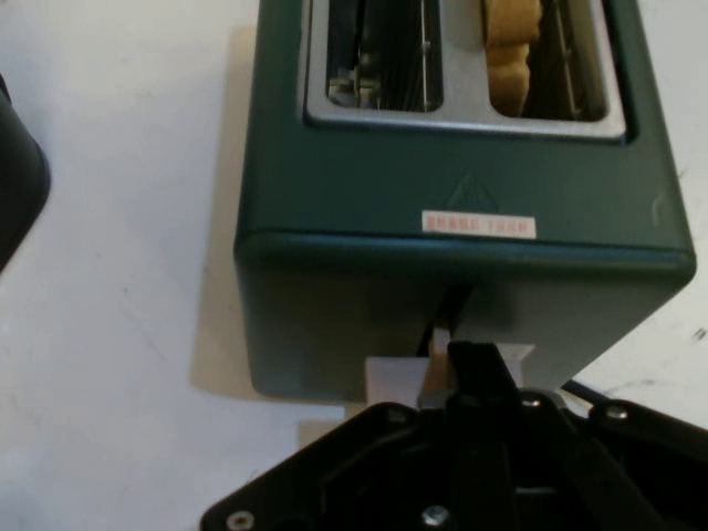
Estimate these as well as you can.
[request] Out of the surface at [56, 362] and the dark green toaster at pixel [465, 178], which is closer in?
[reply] the dark green toaster at pixel [465, 178]
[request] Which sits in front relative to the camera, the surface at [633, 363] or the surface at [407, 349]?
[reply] the surface at [407, 349]
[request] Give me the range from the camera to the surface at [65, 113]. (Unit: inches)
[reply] 14.7 inches
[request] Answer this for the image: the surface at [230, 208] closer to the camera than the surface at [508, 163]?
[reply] no
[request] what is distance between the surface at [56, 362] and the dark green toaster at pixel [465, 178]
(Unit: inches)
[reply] 8.7 inches
